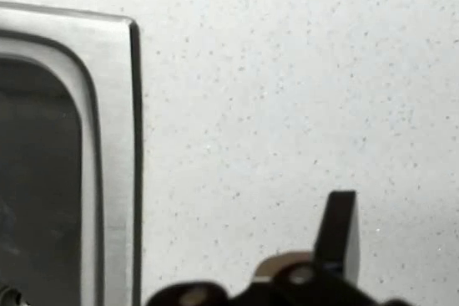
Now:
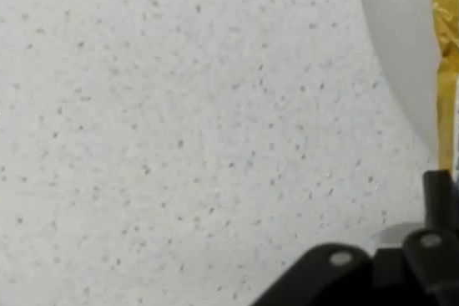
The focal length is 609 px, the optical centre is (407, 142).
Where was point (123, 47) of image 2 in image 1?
[370, 209]
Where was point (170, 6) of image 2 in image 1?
[401, 186]
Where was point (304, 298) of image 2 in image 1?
on the gripper
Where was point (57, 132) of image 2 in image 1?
hidden
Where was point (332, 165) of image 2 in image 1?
out of view
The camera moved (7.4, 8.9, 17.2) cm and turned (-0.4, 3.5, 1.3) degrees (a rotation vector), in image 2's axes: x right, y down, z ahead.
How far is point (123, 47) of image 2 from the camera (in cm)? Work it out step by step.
Match in image 1: (370, 209)
Lens distortion: small
Corrected for the turn = (370, 209) rotated by (0.4, -3.5, -1.3) degrees = (334, 206)
Shift in x = 334 - 123 = 211 px
Pixels from centre = 334 - 407 = -73 px
Depth = (focal length * move right - pixels from centre * move ahead) / shift = (609 * 7.4 - (-73) * 17.2) / 211 = (4506.6 - (-1255.6)) / 211 = 5762.2 / 211 = 27.3 cm
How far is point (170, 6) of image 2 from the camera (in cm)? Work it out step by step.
Match in image 1: (401, 186)
Lens distortion: small
Corrected for the turn = (401, 186) rotated by (0.4, -3.5, -1.3) degrees = (365, 182)
Shift in x = 365 - 170 = 195 px
Pixels from centre = 365 - 407 = -42 px
Depth = (focal length * move right - pixels from centre * move ahead) / shift = (609 * 7.4 - (-42) * 17.2) / 195 = (4506.6 - (-722.4)) / 195 = 5229 / 195 = 26.8 cm
